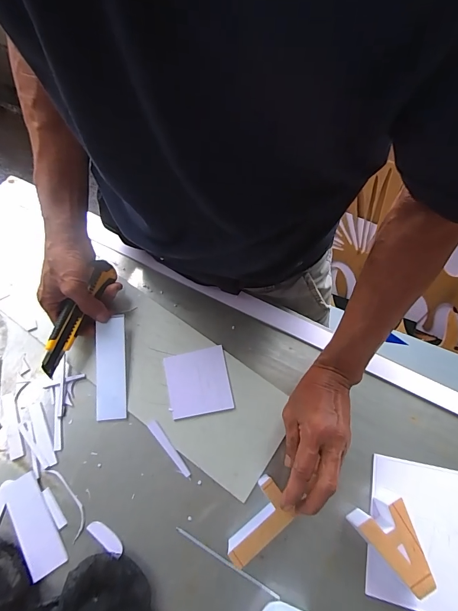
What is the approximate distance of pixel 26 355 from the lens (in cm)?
46.2

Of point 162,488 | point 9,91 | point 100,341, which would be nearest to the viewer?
point 162,488

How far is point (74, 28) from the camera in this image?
0.654ft

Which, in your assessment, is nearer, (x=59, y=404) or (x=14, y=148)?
(x=59, y=404)

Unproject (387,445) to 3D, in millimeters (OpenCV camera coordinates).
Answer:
(207, 182, 427)

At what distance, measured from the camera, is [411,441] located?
43.0cm

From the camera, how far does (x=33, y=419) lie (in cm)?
42.8

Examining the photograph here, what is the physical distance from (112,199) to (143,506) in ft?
1.218

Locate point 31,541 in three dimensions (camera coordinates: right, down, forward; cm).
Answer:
(-22.7, 27.1, 37.9)

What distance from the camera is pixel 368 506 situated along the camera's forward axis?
15.67 inches

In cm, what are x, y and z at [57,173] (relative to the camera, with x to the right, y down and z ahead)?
(-20.1, -15.5, 38.9)

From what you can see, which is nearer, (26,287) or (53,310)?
(53,310)

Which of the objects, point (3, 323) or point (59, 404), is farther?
point (3, 323)

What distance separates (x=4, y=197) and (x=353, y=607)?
0.753 meters

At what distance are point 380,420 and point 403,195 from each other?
0.285m

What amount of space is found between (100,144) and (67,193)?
0.561ft

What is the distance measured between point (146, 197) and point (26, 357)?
1.029 feet

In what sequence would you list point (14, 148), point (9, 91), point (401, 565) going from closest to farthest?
point (401, 565) < point (9, 91) < point (14, 148)

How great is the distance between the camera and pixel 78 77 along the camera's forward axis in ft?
0.721

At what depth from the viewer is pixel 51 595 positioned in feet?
1.163

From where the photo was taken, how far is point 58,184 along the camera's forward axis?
15.40 inches

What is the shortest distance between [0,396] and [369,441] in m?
0.489

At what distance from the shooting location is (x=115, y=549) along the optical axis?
0.382 m
